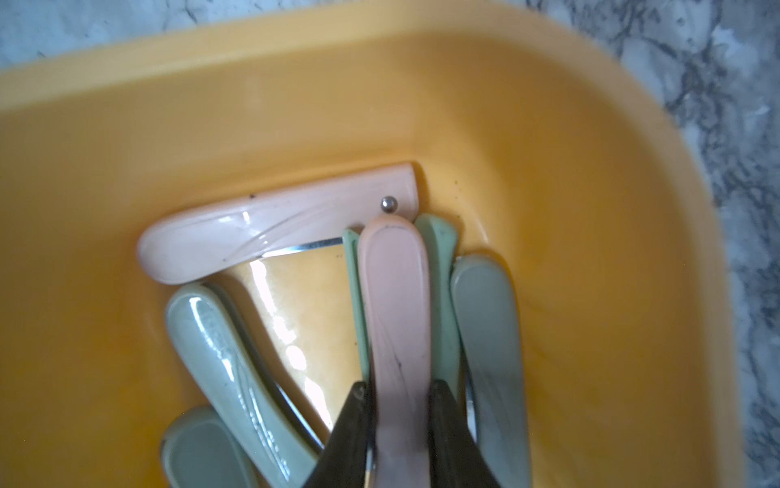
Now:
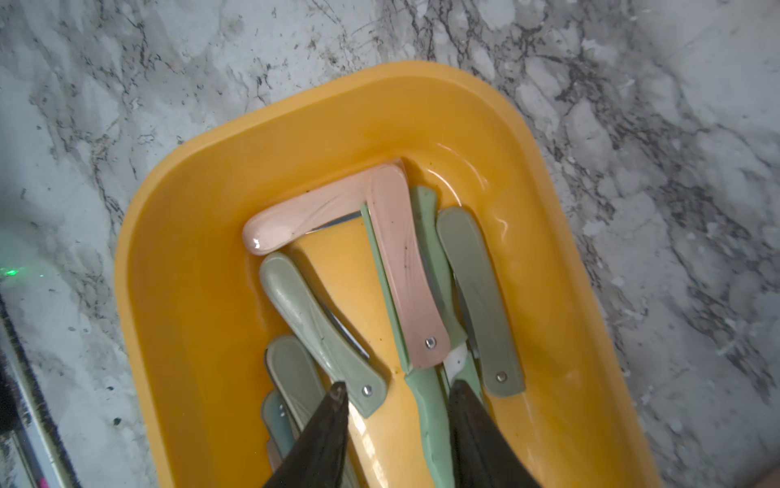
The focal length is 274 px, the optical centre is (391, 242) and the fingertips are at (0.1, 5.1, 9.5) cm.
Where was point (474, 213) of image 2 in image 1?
[509, 272]
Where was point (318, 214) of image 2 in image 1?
[270, 236]
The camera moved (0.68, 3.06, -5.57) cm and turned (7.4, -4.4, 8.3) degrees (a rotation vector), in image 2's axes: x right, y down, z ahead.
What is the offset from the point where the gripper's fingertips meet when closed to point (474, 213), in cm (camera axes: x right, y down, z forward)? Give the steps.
Same point in image 1: (509, 272)
Lens distortion: small
Without the rotation = (509, 272) rotated by (-7.4, 4.4, -8.3) degrees = (543, 290)
Disparity in y = 290 - 213 = 77 px
Pixels from centre = 290 - 242 = 48 px
Depth = (focal length × move down - pixels from centre × move ahead) / disparity = (274 × 3.06 - 48 × (-5.57)) / 77 = (838.44 - (-267.36)) / 77 = 1105.8 / 77 = 14.4 cm
Right of the camera = (x - centre x) × depth / focal length = (474 - 391) × 14.4 / 274 = 4.4 cm
Down from the camera = (y - centre y) × depth / focal length = (213 - 242) × 14.4 / 274 = -1.5 cm
Offset = (right, down, depth) - fingertips = (4.4, -1.5, 14.4) - (0.1, 5.1, 9.5) = (4.3, -6.6, 4.9) cm
Would closing now pinch that exact spot? no
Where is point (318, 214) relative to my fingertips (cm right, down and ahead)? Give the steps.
Same point in image 1: (270, 236)
Lens distortion: small
Without the rotation = (270, 236) rotated by (-7.4, 4.4, -8.3) degrees = (296, 287)
Disparity in y = 287 - 214 = 73 px
Pixels from centre = 287 - 242 = 45 px
Depth = (focal length × move down - pixels from centre × move ahead) / disparity = (274 × 3.06 - 45 × (-5.57)) / 73 = (838.44 - (-250.65)) / 73 = 1089.09 / 73 = 14.9 cm
Right of the camera = (x - centre x) × depth / focal length = (318 - 391) × 14.9 / 274 = -4.0 cm
Down from the camera = (y - centre y) × depth / focal length = (214 - 242) × 14.9 / 274 = -1.5 cm
Offset = (right, down, depth) - fingertips = (-4.0, -1.5, 14.9) - (0.1, 5.1, 9.5) = (-4.1, -6.6, 5.4) cm
Would closing now pinch that exact spot? no
